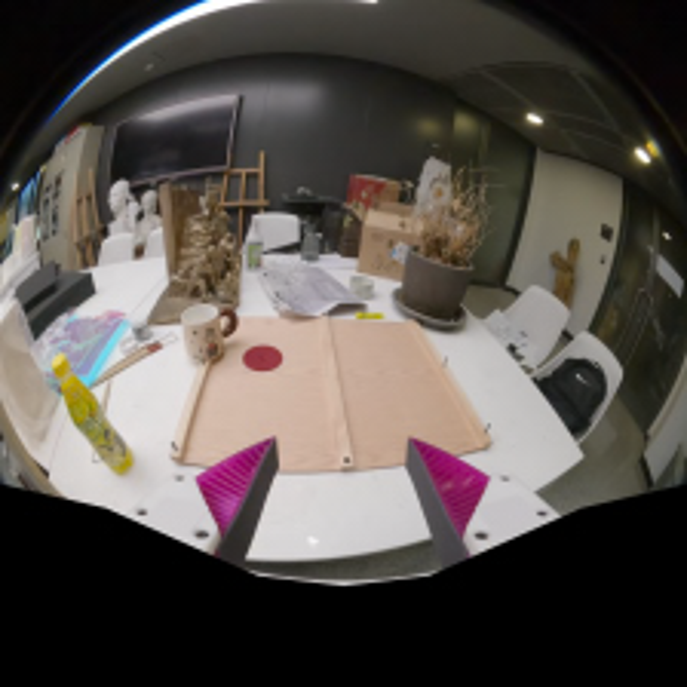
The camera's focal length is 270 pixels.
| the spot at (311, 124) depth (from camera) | 188.5 cm |
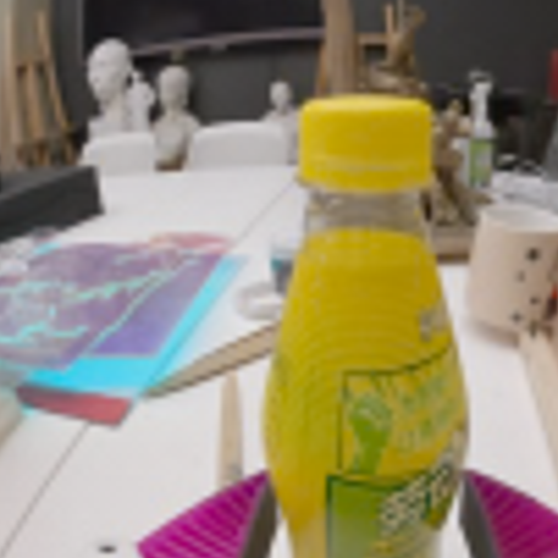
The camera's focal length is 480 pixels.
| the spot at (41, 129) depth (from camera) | 254.2 cm |
